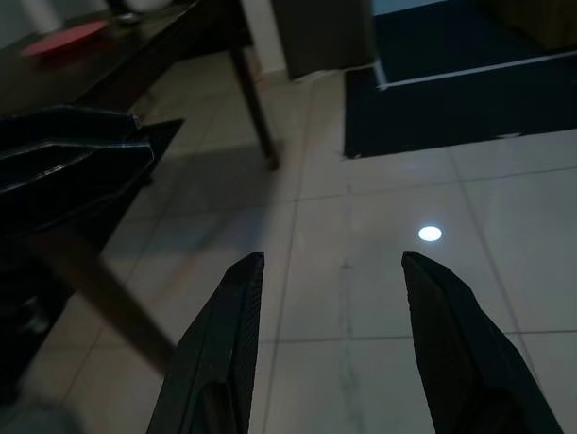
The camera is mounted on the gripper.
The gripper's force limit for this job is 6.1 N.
### depth from camera for the red plate at pixel (65, 38)
0.919m

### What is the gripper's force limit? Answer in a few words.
6.1 N

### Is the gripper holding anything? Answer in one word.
No

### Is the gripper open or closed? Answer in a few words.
It is open.

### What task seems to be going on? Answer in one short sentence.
The gripper seems to be moving over a tiled floor near a table, with no clear task visible.

